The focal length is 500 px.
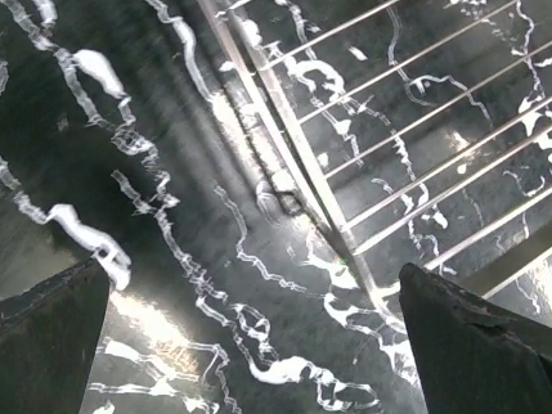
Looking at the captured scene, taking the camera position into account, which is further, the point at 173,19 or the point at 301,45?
the point at 301,45

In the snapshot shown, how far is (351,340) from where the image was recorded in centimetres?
29.8

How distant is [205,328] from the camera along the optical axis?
0.268 meters

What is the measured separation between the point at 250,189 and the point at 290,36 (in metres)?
0.081

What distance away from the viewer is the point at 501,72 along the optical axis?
0.984 feet

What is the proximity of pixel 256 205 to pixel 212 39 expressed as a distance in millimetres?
86

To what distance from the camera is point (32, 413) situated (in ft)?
0.325

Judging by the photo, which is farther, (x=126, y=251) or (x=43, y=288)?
(x=126, y=251)

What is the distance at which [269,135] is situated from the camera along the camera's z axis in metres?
0.262

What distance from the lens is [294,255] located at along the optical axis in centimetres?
27.7

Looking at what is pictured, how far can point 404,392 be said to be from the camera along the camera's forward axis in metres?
0.317

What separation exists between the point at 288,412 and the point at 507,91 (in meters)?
0.231

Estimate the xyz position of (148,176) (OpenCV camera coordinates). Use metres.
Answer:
(-0.063, -0.015, 0.246)

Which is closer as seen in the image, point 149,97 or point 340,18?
point 149,97

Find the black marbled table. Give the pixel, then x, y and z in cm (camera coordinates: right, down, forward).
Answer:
(43,89), at (-10.6, -5.4, 22.5)

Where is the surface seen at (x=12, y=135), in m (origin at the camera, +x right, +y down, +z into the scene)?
(-0.120, -0.033, 0.224)

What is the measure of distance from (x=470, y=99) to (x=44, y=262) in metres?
0.250

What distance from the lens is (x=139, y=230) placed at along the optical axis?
0.817 feet
